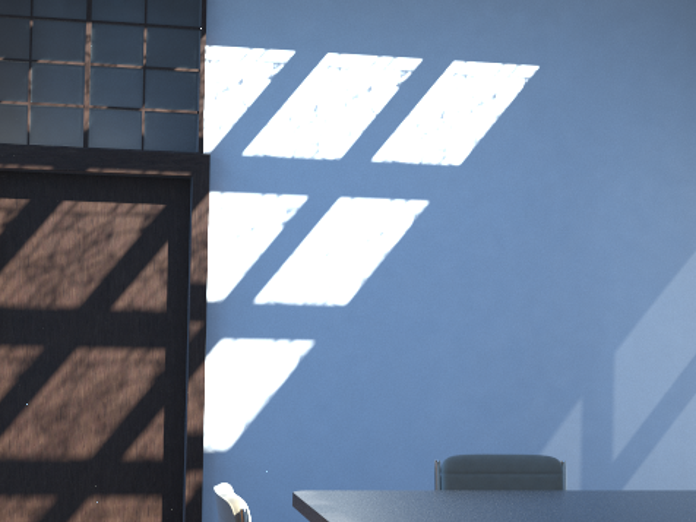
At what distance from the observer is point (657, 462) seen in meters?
7.98

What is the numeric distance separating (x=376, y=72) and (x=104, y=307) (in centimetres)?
213

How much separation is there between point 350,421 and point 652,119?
266 centimetres

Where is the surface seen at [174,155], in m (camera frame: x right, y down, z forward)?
(-0.99, -0.60, 7.44)

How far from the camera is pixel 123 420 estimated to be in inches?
293

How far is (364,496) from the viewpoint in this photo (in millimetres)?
4672

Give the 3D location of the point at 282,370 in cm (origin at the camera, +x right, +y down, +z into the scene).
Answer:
(-38, 64, 758)

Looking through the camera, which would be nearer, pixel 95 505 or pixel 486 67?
pixel 95 505

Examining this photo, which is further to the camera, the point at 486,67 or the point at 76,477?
the point at 486,67

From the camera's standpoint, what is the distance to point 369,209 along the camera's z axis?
25.4 feet

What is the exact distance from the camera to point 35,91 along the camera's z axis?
736 centimetres

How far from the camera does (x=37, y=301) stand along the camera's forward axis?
7.39m

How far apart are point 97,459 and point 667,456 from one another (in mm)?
3471

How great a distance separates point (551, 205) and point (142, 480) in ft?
9.71

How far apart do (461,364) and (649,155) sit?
5.81ft

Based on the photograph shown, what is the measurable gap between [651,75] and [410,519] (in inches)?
189

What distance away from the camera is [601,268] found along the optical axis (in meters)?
7.98

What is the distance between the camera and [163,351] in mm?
7507

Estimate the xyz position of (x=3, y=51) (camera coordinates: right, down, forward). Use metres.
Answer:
(-1.94, -1.17, 7.34)

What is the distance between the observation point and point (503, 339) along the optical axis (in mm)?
7835
